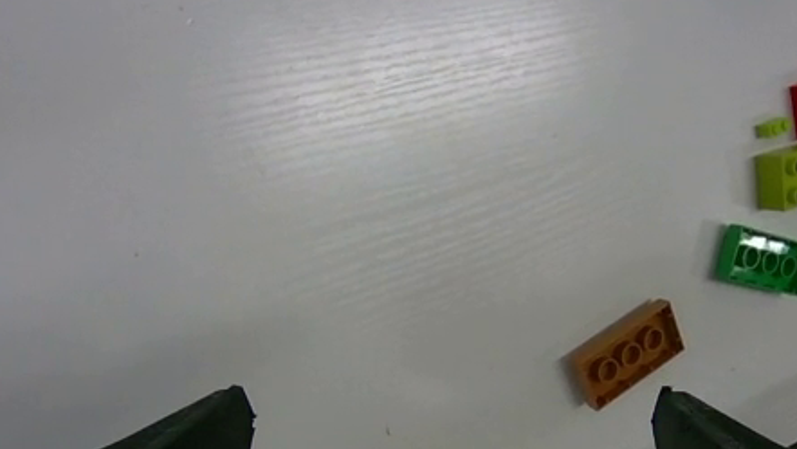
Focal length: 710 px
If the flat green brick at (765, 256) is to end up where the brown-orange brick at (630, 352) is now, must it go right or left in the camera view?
Left
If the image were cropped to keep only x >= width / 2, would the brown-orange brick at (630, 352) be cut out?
No
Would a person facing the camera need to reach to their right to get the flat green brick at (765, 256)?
No
